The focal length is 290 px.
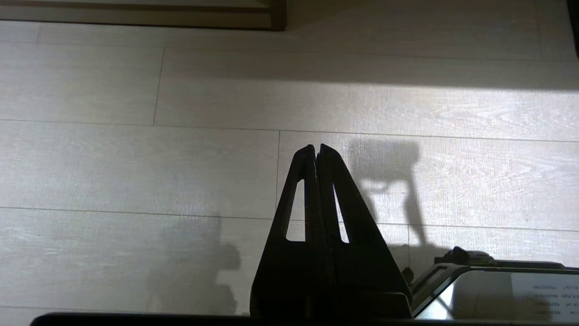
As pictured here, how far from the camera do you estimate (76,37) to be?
2.301ft

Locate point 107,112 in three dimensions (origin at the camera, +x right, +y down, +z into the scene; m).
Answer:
(-0.419, -0.115, 0.666)

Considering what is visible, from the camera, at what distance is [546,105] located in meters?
0.662

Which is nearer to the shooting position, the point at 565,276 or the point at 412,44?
the point at 565,276

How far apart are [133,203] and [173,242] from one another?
121 millimetres

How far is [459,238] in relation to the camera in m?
0.613

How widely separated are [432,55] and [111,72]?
750 millimetres

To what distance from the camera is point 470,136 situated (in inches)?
25.63

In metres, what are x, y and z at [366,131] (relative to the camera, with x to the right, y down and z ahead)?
(0.167, -0.072, 0.655)

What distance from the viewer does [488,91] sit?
669 millimetres

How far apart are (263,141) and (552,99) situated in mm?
659

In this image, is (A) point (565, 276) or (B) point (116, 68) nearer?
(A) point (565, 276)

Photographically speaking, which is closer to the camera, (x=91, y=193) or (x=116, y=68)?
(x=91, y=193)

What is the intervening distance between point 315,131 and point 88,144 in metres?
0.510

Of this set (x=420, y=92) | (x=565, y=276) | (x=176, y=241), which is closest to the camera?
(x=565, y=276)

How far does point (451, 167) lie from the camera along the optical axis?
64.0cm

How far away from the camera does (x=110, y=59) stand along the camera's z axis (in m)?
0.690

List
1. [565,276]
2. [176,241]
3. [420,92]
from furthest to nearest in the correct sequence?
[420,92], [176,241], [565,276]

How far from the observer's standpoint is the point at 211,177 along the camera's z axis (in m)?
0.638

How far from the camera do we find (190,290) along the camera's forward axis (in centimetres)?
59.6

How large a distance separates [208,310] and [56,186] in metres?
0.431

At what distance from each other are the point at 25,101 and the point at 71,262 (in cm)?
38.8

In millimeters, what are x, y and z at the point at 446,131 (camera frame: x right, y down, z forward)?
(344, -70, 654)
